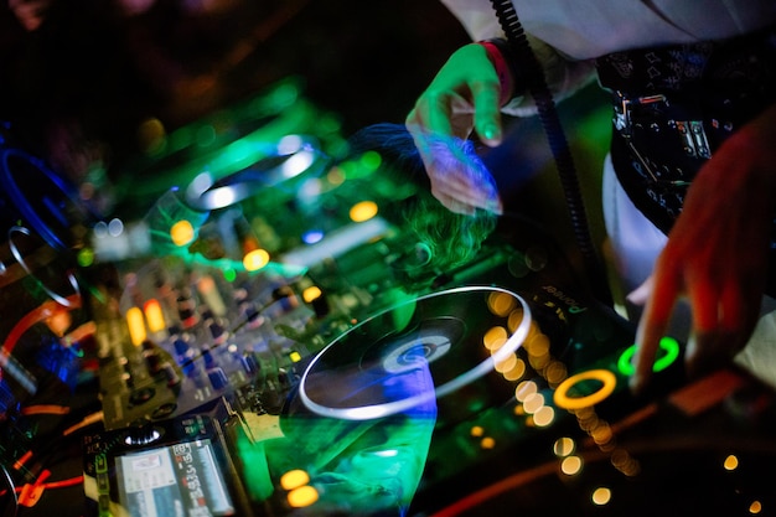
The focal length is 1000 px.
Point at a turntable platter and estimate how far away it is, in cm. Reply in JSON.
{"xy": [413, 351], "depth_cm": 72.9}
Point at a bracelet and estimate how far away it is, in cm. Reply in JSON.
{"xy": [505, 68], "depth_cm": 77.7}
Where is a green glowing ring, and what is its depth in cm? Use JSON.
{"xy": [658, 363], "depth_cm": 62.3}
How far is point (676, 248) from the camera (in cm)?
59.1
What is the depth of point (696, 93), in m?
0.655
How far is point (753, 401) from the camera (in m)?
0.604
